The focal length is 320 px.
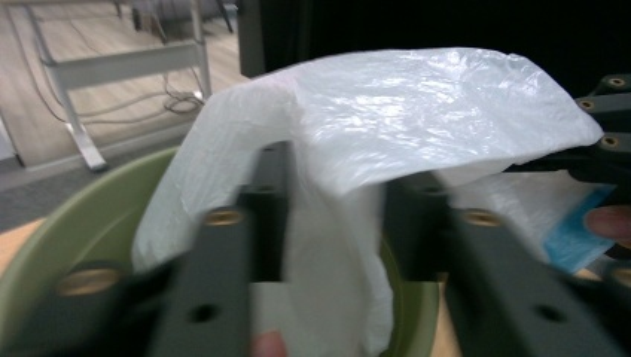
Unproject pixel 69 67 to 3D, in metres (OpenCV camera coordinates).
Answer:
(-1.143, -0.515, 1.485)

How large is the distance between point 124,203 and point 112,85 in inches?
95.06

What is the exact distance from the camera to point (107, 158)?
1.552m

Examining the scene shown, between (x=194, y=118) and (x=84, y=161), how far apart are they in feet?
2.021

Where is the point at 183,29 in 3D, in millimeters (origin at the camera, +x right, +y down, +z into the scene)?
(-990, -1125, 2412)

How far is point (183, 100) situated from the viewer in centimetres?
208.2

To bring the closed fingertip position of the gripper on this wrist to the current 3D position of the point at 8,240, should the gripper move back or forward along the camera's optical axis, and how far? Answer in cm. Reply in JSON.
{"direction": "forward", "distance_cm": 29.6}

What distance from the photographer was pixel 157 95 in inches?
83.04

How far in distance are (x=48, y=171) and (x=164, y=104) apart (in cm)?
76.9

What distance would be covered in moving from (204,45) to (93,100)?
0.807 meters

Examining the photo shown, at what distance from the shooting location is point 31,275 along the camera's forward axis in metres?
0.158

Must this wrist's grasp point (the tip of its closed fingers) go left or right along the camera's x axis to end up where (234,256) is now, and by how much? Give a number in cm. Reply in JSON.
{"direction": "left", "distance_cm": 2.0}

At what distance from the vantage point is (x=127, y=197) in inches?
8.69

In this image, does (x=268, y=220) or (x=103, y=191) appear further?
(x=103, y=191)

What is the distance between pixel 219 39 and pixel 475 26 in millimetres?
2748

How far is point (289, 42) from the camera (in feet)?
5.520

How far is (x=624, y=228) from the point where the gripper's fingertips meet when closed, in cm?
13.8

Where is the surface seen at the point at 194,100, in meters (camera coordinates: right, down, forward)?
(-0.779, -0.503, 2.070)

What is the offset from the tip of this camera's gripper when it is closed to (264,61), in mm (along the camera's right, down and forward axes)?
(-291, -647, 1689)

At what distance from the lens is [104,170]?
148.3 cm

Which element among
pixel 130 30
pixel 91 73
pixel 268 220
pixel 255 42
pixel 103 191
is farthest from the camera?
pixel 130 30

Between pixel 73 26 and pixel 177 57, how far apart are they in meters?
2.140

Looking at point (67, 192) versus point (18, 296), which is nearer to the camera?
point (18, 296)

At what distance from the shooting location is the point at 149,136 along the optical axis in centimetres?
173.5

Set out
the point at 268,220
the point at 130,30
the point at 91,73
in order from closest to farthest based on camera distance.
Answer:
the point at 268,220, the point at 91,73, the point at 130,30

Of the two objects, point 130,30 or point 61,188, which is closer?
point 61,188

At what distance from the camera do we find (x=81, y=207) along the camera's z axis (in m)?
0.193
